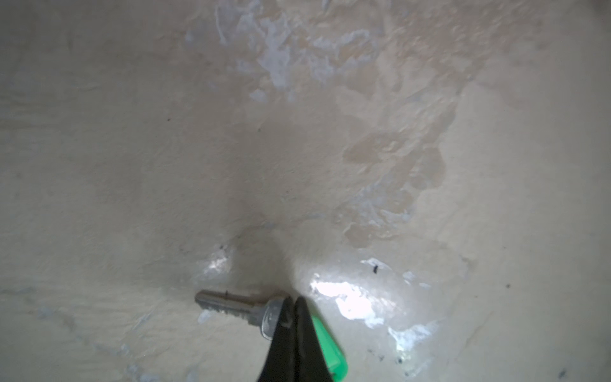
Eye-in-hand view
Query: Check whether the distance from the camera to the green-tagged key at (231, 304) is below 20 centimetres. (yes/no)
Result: Yes.
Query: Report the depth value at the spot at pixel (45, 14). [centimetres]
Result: 8.2 centimetres.
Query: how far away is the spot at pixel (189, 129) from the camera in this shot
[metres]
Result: 0.091 metres.
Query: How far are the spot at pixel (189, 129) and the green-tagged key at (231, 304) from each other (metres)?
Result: 0.080 metres.
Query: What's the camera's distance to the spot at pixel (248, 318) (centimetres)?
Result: 10.7 centimetres.
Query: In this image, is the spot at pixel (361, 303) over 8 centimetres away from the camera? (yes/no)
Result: Yes.
